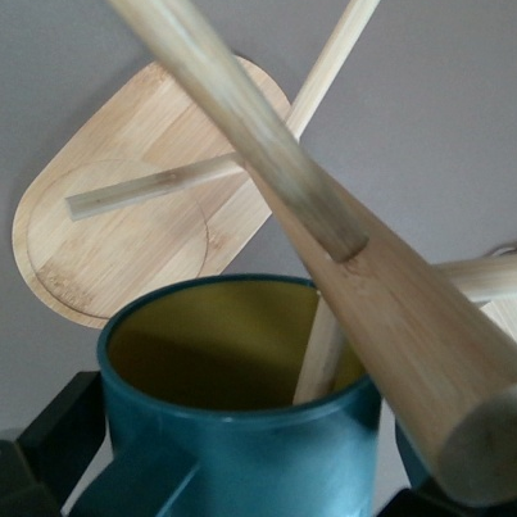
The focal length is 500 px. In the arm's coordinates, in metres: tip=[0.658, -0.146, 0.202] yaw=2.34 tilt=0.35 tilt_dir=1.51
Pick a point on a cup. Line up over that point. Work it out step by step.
Cup: at (202, 357)
Spot straight below the gripper: (240, 367)
Gap right in the image ~ -0.014 m
Gap up in the image ~ 0.006 m
Image right, in the arm's axes = (cos(yaw), sin(yaw)) = (cos(2.34), sin(2.34)) = (-0.696, 0.718)
Image up, in the arm's axes = (-sin(yaw), cos(yaw)) = (-0.718, -0.696)
Move = gap right * image right + gap up * image up = -0.014 * (-0.696, 0.718) + 0.006 * (-0.718, -0.696) = (0.005, -0.014) m
New position = tip + move = (0.658, -0.146) + (0.005, -0.014) = (0.663, -0.160) m
Distance to move = sqrt(0.005**2 + (-0.014)**2) = 0.015 m
Lined up before the move (within 0.02 m)? 0.015 < 0.02, so yes
